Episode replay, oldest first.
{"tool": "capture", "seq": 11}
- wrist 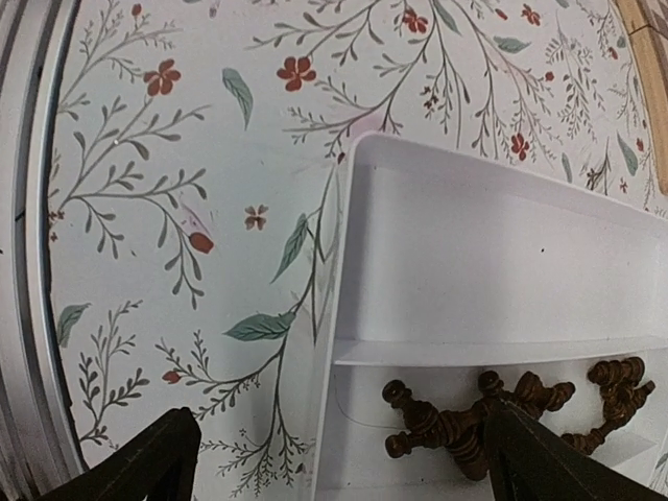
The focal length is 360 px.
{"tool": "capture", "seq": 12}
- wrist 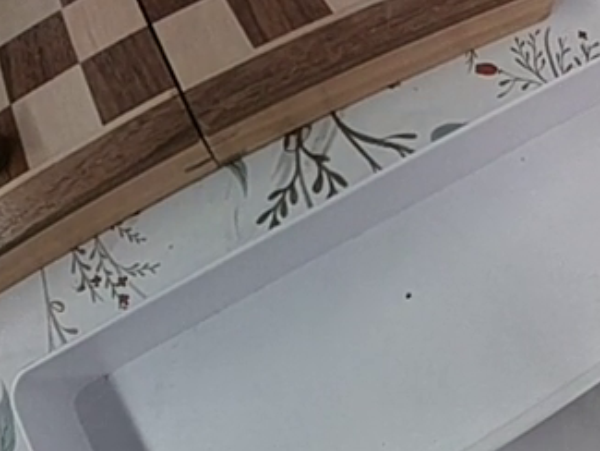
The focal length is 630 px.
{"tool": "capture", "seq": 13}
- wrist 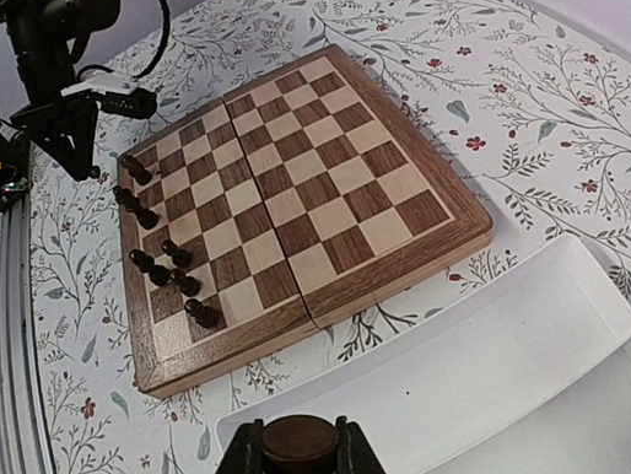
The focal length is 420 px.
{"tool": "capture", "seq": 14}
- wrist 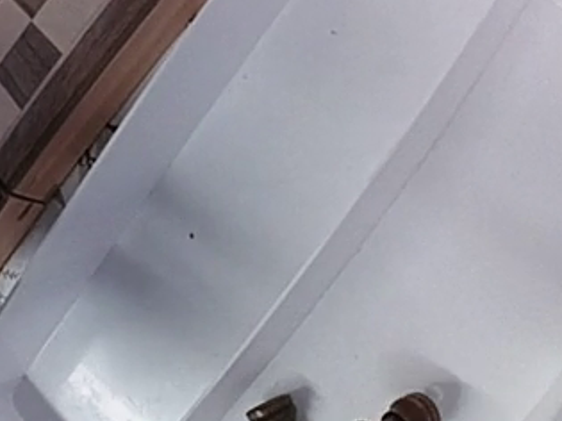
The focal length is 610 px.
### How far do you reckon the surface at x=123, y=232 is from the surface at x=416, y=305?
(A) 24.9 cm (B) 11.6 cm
(B) 11.6 cm

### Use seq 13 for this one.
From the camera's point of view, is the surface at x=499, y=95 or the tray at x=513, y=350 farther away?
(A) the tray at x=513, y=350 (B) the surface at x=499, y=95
(B) the surface at x=499, y=95

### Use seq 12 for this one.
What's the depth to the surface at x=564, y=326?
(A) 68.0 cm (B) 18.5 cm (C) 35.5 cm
(B) 18.5 cm

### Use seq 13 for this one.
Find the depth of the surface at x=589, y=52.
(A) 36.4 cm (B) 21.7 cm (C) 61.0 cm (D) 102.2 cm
(A) 36.4 cm

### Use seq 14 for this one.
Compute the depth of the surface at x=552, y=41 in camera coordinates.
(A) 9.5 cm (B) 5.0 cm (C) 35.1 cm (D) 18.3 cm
(D) 18.3 cm

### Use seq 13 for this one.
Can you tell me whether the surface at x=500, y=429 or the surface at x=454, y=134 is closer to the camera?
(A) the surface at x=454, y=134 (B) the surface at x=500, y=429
(B) the surface at x=500, y=429

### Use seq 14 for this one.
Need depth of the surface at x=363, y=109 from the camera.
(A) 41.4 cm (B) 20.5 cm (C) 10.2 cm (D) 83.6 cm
(B) 20.5 cm

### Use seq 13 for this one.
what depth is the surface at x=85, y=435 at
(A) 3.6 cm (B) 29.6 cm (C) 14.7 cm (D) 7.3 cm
(B) 29.6 cm

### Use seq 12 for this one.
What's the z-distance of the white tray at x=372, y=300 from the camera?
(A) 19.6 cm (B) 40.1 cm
(A) 19.6 cm

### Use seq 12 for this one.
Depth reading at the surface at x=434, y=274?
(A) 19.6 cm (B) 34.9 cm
(A) 19.6 cm

